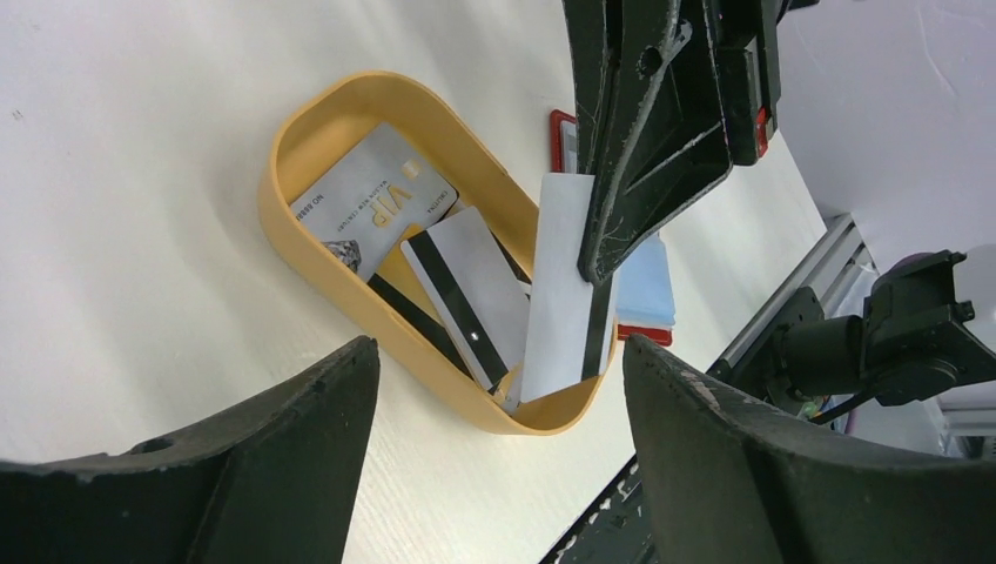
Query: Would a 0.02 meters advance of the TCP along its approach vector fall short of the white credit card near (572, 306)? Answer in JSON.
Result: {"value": true}
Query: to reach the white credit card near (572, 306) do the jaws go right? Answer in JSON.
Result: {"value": true}
